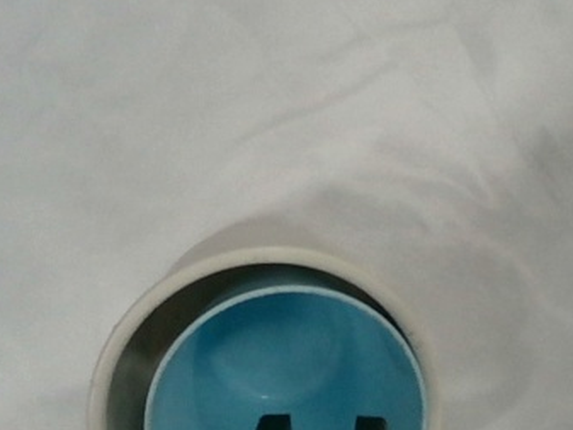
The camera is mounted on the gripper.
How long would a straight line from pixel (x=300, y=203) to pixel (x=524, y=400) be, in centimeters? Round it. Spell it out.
twelve centimetres
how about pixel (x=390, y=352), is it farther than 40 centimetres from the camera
nope
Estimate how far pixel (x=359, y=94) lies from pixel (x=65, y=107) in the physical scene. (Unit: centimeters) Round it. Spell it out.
eleven centimetres
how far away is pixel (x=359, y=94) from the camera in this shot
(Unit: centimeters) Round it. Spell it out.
twenty-six centimetres
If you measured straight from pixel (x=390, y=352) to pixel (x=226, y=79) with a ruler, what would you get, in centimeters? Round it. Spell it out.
twelve centimetres
